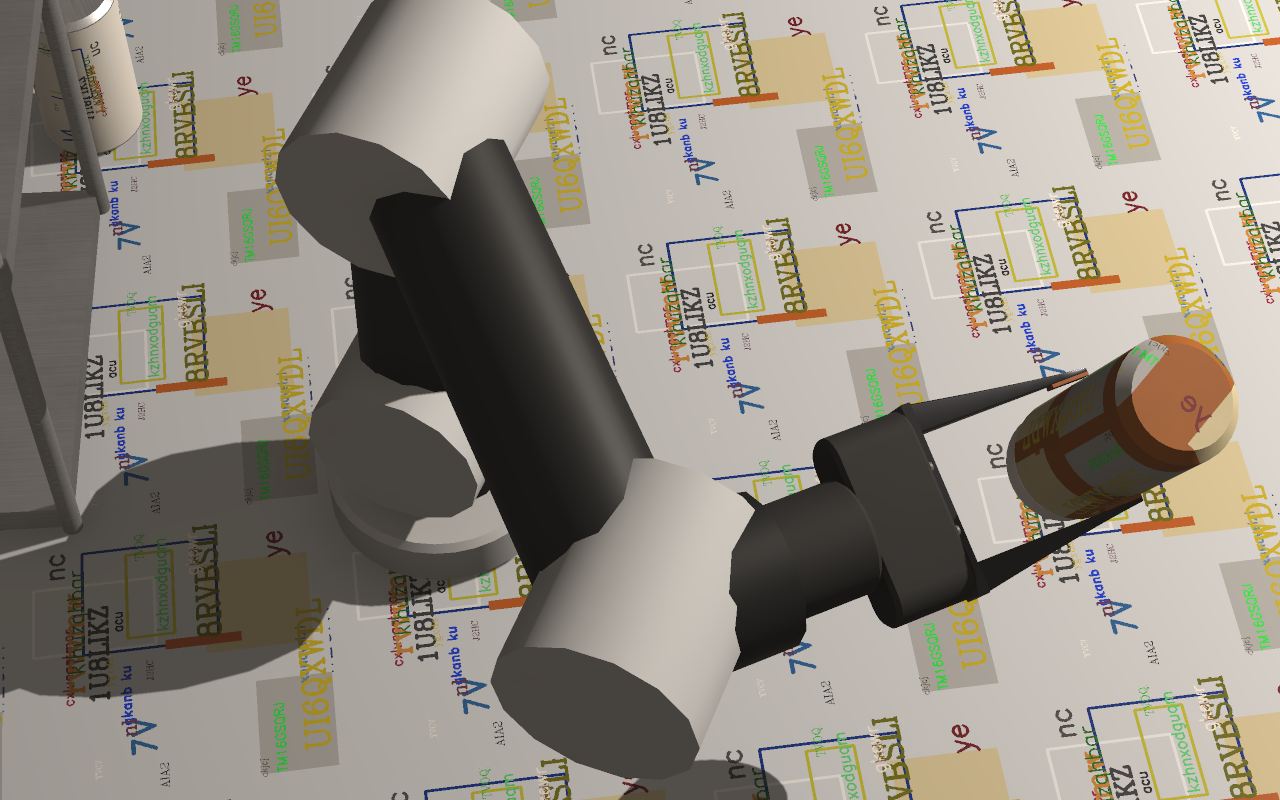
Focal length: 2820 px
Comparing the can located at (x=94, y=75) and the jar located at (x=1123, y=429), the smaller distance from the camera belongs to the jar.
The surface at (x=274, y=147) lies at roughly 6.2 feet from the camera.
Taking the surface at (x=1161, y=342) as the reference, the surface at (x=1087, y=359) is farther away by 1.3 feet.
